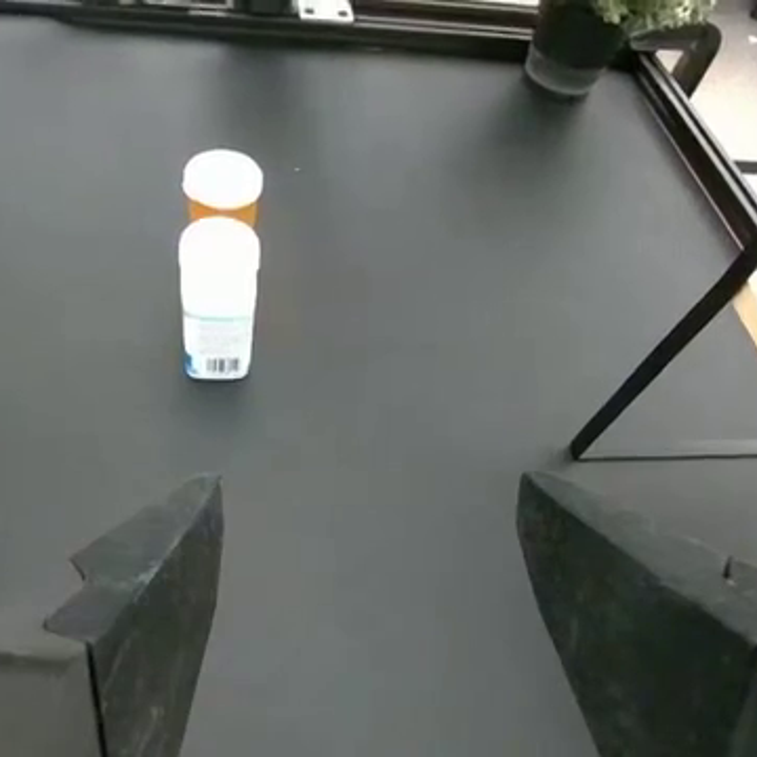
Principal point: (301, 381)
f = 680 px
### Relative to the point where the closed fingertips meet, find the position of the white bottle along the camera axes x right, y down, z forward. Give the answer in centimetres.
[-5.2, -8.7, 22.7]

